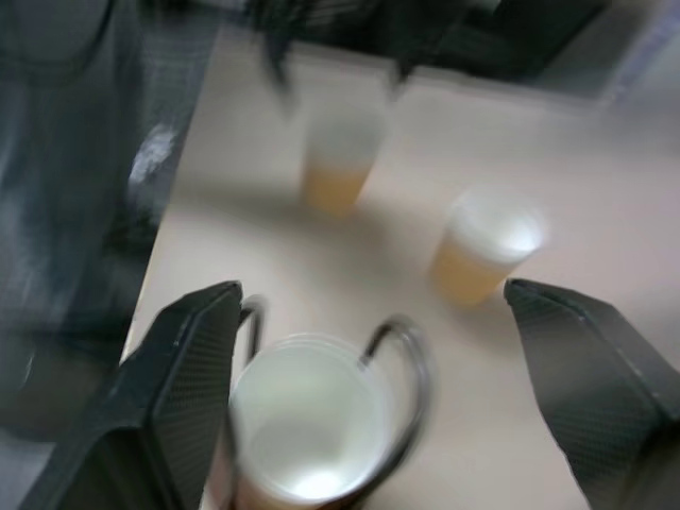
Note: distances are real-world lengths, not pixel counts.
What's the distance between the spot at pixel (158, 278) and the spot at pixel (208, 439)?
0.284 metres.

depth of the spot at pixel (572, 337)
0.076 metres.

Which object, the spot at pixel (523, 340) or the spot at pixel (186, 238), has more distance to the camera?
The spot at pixel (186, 238).

I'd like the distance from the camera to the spot at pixel (158, 278).
0.335 metres.

For this image, is the spot at pixel (630, 369) less than 0.03 metres away from the camera? Yes or no?
No.

